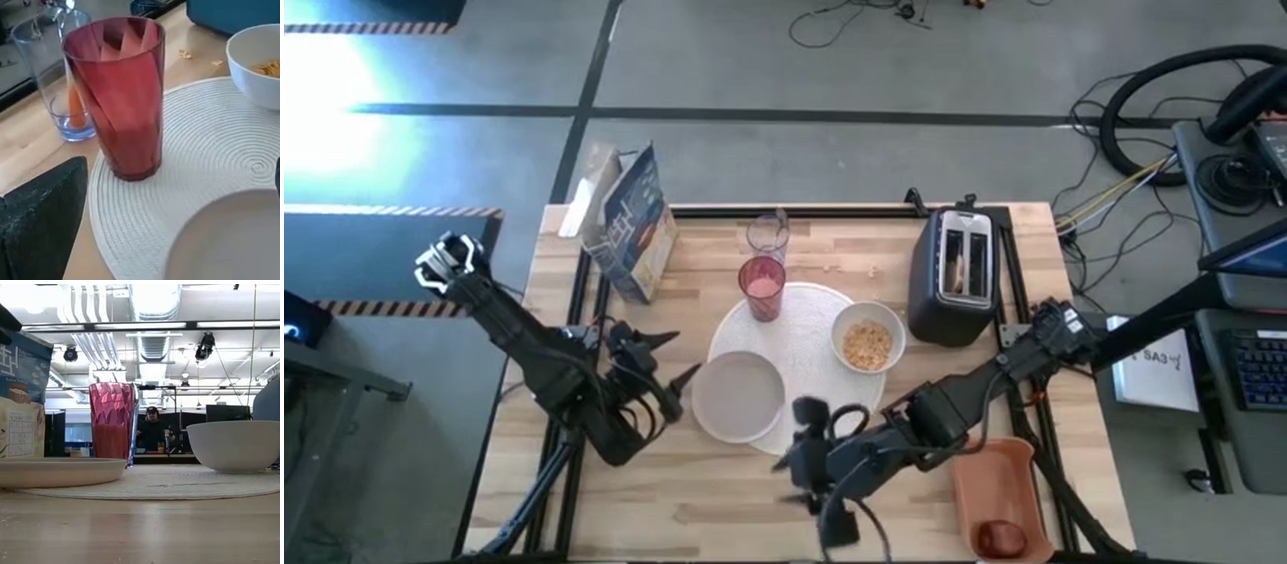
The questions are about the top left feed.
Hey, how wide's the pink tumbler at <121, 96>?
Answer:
2.9 in.
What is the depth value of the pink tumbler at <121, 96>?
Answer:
10.6 in.
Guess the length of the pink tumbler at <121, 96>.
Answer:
6.3 in.
